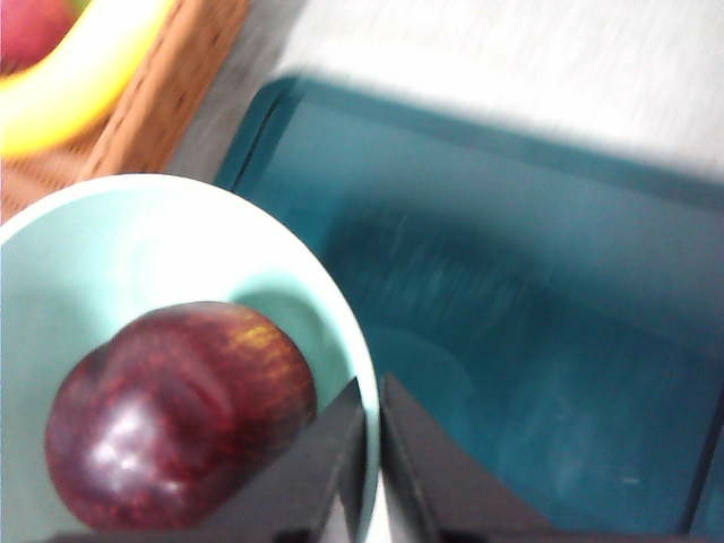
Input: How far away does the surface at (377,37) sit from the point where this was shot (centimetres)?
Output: Approx. 28.0 cm
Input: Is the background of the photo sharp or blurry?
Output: Blurry and out of focus
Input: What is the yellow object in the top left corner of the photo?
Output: It looks like a banana in a brown basket.
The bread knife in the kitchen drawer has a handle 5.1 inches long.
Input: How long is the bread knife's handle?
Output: The bread knife's handle is 5.1 inches long.
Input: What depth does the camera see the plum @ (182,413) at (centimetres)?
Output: Approx. 10.5 cm
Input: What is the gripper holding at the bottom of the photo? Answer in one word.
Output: Bowl
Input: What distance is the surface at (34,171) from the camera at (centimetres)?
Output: Approx. 30.7 cm
